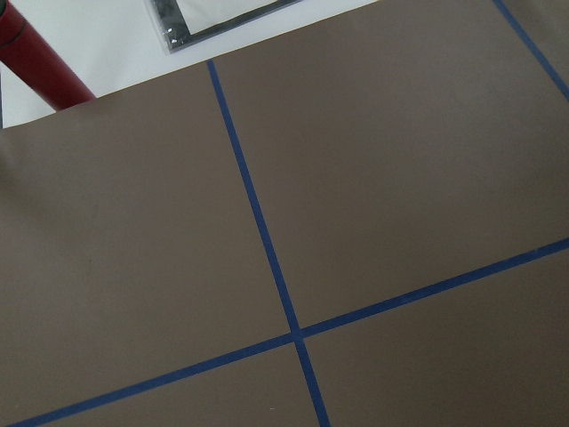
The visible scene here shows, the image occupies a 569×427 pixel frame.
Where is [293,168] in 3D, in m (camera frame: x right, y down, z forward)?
(0.011, -0.058, 0.507)

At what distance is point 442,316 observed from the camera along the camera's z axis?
0.423 meters

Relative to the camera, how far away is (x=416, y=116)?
51.1 centimetres

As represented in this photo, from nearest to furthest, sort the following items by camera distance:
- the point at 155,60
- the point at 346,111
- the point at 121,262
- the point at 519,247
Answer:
the point at 519,247, the point at 121,262, the point at 346,111, the point at 155,60

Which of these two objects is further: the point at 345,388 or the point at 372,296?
the point at 372,296

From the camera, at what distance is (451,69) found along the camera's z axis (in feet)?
1.737

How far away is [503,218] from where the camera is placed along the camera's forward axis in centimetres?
45.2

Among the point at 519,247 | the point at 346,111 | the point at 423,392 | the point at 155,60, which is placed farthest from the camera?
the point at 155,60

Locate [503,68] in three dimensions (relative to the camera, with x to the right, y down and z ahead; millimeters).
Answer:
(276, -186, 520)

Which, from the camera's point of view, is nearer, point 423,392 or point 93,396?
point 423,392

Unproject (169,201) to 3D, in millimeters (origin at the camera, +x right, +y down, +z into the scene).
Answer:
(-143, -18, 512)

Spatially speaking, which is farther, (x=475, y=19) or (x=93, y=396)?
(x=475, y=19)

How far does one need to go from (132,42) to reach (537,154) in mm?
681

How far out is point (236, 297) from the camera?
458 millimetres

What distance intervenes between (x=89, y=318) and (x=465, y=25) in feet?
1.969

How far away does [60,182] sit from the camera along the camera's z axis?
1.779 ft

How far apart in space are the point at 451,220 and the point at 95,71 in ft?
2.140

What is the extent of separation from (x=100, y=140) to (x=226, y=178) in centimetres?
19.0

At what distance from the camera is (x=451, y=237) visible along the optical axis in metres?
0.452

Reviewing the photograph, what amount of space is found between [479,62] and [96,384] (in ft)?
1.950

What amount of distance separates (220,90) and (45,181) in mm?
261

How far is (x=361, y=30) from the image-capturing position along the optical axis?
571 mm

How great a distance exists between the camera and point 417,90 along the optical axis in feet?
1.723
